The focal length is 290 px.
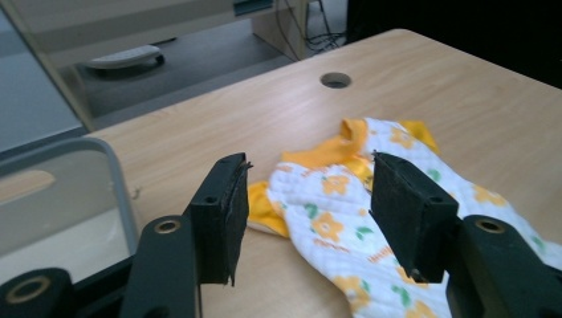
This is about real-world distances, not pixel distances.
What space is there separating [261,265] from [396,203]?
187mm

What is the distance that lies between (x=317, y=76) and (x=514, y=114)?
0.28m

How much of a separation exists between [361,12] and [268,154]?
1.36 metres

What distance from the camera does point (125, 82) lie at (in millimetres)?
1540

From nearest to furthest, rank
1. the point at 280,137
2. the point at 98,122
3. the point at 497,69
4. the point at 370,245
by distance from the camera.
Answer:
the point at 370,245
the point at 280,137
the point at 497,69
the point at 98,122

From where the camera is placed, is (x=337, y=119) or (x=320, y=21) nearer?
(x=337, y=119)

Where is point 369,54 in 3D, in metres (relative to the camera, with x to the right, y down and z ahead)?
(0.158, -0.183, 0.506)

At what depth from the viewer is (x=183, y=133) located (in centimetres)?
37.1

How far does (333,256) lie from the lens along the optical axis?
0.723ft

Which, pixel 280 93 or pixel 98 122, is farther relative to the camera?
pixel 98 122

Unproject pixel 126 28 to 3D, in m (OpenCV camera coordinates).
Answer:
(-0.612, -0.519, 1.137)

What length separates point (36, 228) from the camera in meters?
0.26

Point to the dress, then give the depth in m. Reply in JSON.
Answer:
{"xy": [332, 199], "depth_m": 0.263}

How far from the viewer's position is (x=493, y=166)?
12.42 inches

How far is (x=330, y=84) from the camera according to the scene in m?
0.44

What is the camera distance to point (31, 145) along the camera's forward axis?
1139 millimetres

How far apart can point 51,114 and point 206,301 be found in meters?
1.27

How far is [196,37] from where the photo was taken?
6.262ft
